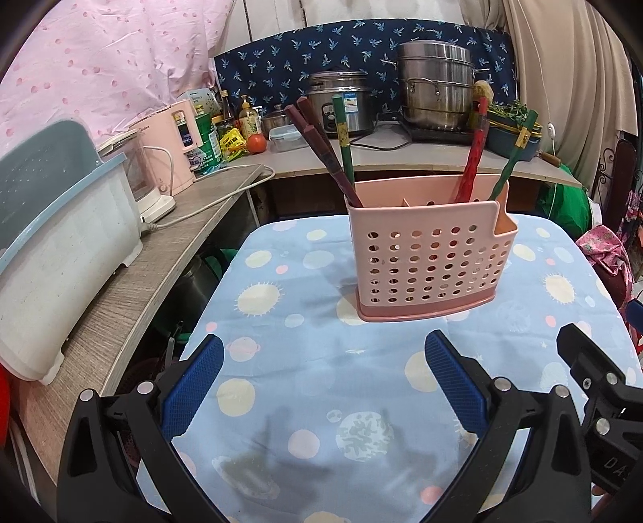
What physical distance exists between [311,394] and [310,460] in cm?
7.0

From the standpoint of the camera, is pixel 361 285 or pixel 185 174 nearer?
pixel 361 285

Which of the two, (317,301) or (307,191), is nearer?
(317,301)

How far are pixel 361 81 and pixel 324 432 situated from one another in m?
0.985

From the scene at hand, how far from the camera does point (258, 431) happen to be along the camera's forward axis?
195 millimetres

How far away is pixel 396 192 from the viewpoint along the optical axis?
0.799ft

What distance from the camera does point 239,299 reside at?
34.2 cm

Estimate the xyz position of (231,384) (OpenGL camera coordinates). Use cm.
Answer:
(-10.2, -13.8, -23.8)

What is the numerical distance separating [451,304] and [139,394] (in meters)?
0.296

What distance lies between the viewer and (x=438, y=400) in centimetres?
19.1

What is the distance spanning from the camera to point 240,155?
844 mm

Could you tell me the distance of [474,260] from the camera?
0.723 ft

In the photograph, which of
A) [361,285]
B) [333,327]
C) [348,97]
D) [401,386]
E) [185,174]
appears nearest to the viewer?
[401,386]

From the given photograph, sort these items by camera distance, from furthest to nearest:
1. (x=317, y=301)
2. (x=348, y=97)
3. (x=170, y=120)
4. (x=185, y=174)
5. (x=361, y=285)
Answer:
(x=348, y=97) → (x=185, y=174) → (x=170, y=120) → (x=317, y=301) → (x=361, y=285)

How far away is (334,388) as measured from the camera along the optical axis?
224 mm

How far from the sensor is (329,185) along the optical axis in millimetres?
762

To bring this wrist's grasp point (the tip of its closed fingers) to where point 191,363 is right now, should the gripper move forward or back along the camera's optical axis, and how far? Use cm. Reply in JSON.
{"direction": "back", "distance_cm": 5.0}

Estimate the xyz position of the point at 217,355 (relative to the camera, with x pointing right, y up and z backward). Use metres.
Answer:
(-0.048, -0.044, -0.101)

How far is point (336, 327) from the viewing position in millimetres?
282

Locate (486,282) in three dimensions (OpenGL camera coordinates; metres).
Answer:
(0.194, -0.025, -0.245)

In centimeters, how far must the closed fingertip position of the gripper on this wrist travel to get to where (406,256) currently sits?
12.5

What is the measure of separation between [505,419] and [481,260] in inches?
8.48

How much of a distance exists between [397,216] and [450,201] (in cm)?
10.1

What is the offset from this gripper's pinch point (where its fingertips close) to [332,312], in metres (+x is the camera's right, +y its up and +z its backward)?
(0.013, -0.029, -0.169)

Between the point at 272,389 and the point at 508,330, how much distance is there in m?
0.279

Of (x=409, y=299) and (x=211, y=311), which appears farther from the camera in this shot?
(x=211, y=311)

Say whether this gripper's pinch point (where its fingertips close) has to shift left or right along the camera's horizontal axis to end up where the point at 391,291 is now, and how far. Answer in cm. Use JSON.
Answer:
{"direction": "right", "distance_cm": 7.4}
